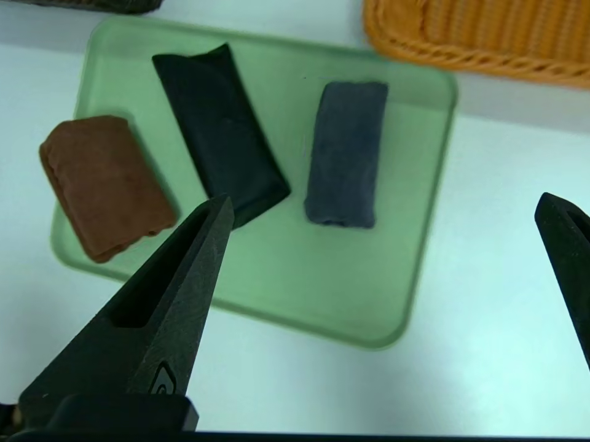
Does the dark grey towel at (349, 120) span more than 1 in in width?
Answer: Yes
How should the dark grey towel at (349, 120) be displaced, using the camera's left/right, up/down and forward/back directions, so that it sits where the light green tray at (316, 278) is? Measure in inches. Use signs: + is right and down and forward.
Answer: -1.2, 5.5, 2.0
